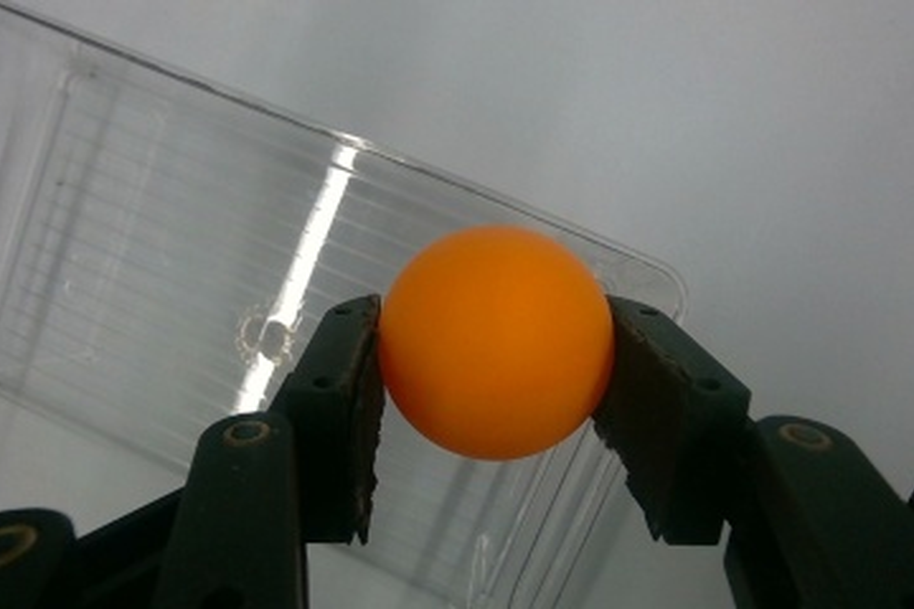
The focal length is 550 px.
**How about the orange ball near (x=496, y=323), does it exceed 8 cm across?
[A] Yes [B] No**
[B]

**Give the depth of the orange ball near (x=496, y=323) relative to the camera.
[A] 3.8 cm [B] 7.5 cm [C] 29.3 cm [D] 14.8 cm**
[B]

